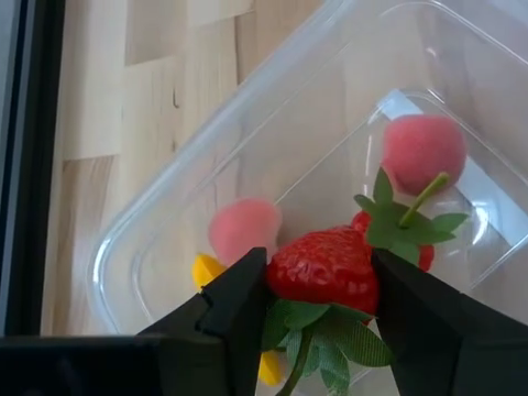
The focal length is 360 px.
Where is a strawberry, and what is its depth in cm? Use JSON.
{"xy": [320, 273], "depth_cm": 9.0}
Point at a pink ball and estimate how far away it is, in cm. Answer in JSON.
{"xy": [422, 139], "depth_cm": 12.8}
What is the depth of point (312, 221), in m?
0.16
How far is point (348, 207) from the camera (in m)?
0.16
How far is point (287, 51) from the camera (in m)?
0.18
